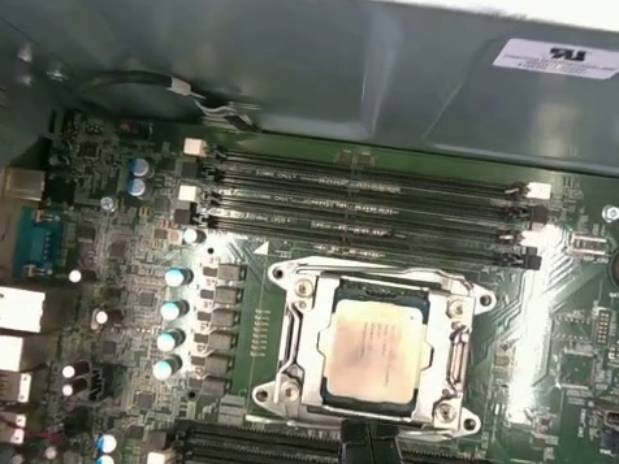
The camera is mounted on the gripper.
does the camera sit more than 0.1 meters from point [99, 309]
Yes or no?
yes
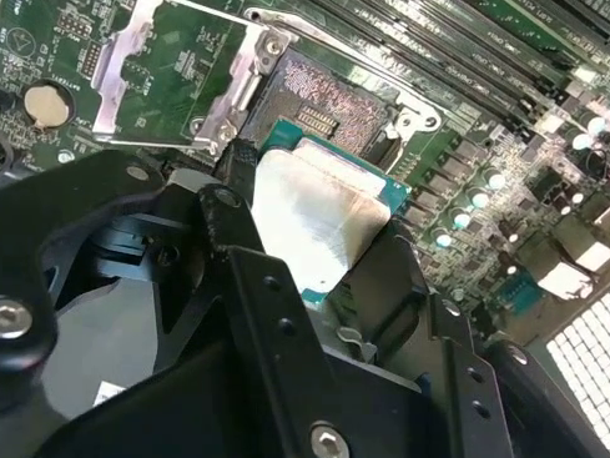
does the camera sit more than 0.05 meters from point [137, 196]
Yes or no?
yes
